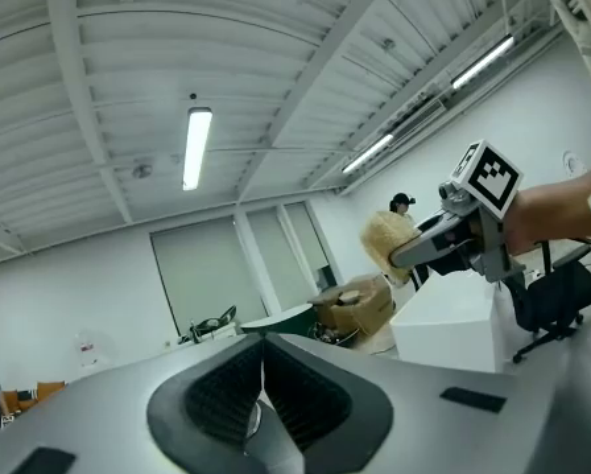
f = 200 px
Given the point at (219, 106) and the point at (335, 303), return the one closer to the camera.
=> the point at (219, 106)
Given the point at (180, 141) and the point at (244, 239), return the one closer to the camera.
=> the point at (180, 141)
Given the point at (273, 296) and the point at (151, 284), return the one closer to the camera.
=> the point at (151, 284)
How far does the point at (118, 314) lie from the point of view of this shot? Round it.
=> ~2.1 m
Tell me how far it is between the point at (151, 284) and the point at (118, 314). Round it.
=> ~0.7 m
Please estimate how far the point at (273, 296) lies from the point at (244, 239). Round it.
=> ~1.2 m
